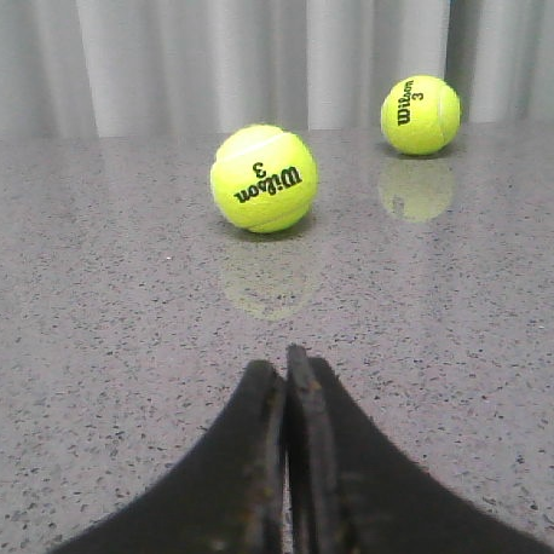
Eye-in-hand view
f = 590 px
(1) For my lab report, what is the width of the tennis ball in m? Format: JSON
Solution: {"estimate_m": 0.067}
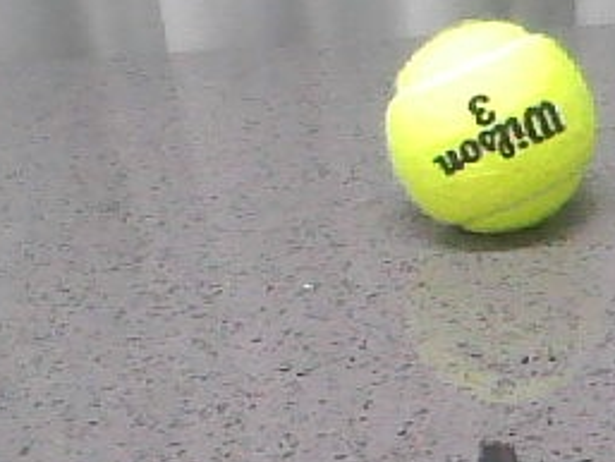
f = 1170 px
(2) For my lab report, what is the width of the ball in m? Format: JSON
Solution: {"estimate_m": 0.067}
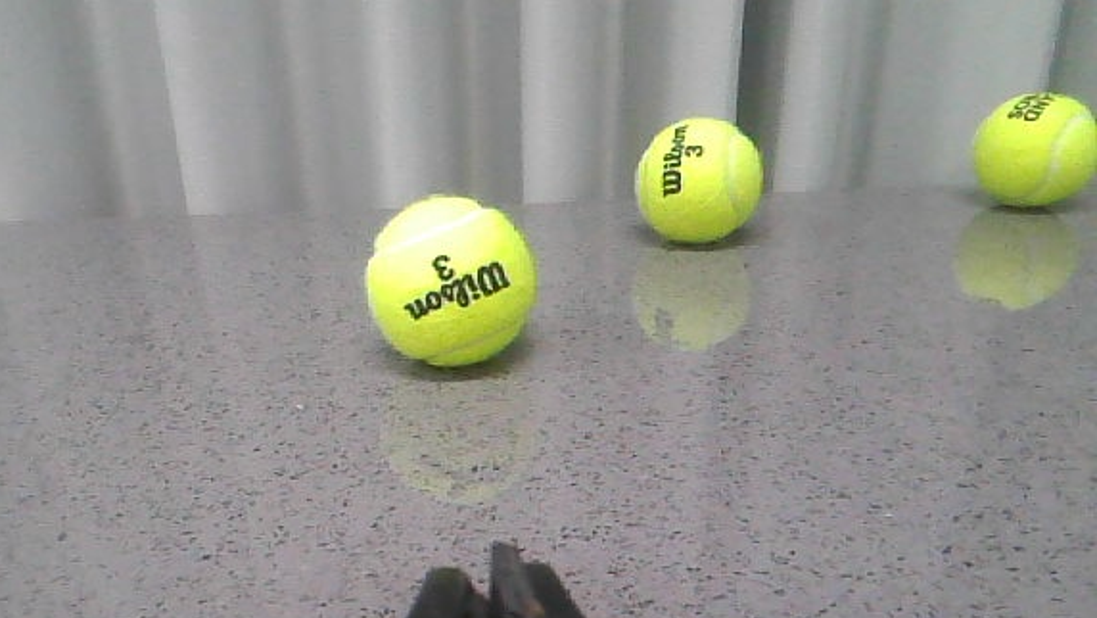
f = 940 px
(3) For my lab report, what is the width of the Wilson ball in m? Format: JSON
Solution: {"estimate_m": 0.066}
